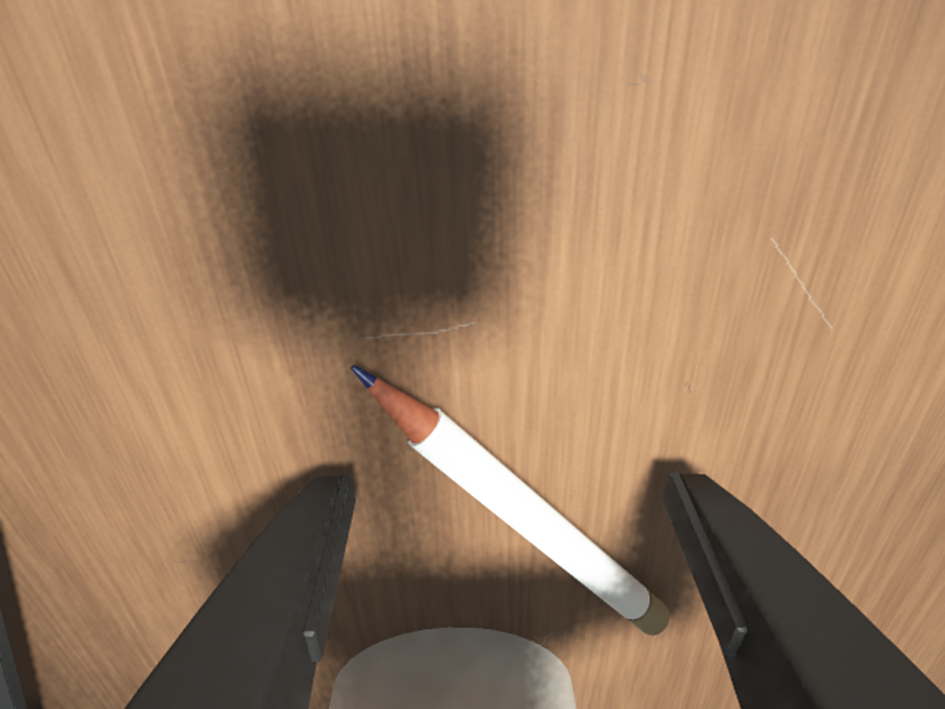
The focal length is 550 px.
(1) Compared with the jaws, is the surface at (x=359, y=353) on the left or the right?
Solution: left
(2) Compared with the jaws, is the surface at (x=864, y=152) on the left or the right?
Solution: right
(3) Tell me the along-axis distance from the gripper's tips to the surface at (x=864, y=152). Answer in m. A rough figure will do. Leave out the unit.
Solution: 0.01
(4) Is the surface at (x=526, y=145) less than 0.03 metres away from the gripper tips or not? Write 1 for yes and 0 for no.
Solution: 0
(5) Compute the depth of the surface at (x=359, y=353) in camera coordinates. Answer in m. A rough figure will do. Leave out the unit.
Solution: 0.11
